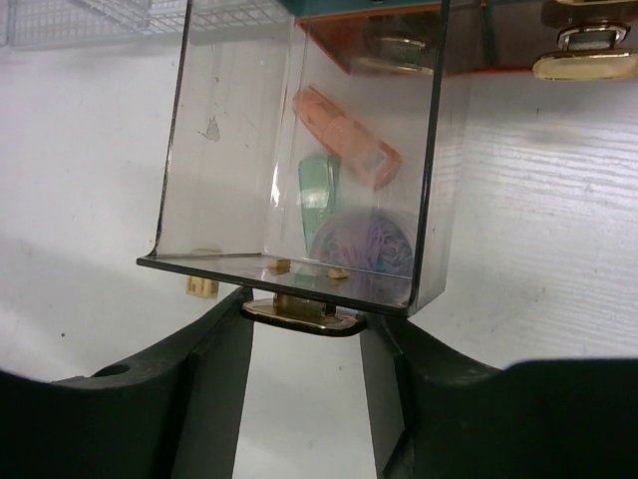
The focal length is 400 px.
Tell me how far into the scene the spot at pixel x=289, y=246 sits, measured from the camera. 266 mm
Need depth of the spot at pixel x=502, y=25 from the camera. 158 mm
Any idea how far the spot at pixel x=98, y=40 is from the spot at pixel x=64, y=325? 279 mm
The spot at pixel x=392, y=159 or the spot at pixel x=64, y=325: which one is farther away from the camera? the spot at pixel x=64, y=325
